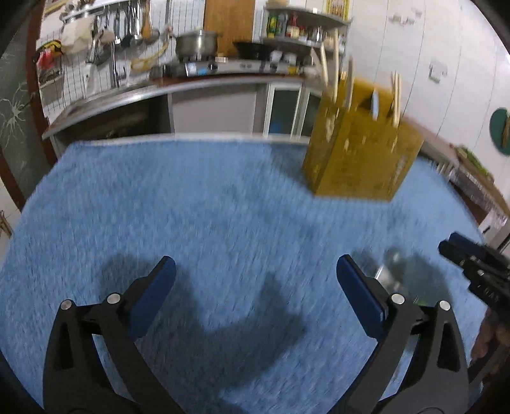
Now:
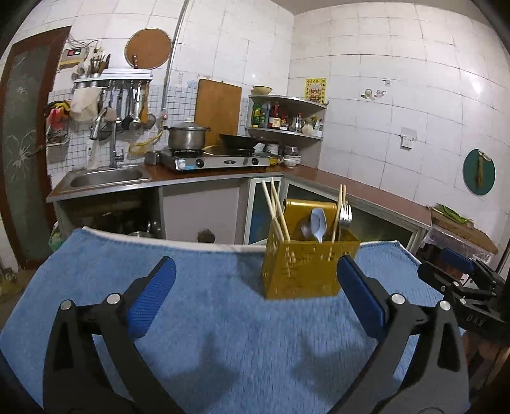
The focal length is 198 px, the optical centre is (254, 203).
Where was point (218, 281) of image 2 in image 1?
[250, 174]
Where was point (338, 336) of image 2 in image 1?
[402, 250]
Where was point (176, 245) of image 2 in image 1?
[190, 136]
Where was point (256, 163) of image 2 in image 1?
[274, 68]
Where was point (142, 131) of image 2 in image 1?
[144, 46]
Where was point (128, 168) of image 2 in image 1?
[132, 85]
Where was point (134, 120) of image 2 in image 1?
[135, 36]
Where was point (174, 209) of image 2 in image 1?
[185, 117]
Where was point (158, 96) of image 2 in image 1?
[161, 12]
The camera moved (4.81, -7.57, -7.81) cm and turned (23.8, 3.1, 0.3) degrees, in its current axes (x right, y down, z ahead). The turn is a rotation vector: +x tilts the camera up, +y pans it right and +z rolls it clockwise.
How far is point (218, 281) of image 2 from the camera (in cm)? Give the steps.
In image 1: (250, 174)
Lens distortion: too large to triangulate
Estimated depth ≈ 35.3 cm
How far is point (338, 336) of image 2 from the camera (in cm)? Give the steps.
In image 1: (402, 250)
Lens distortion: too large to triangulate
Estimated depth ≈ 24.9 cm
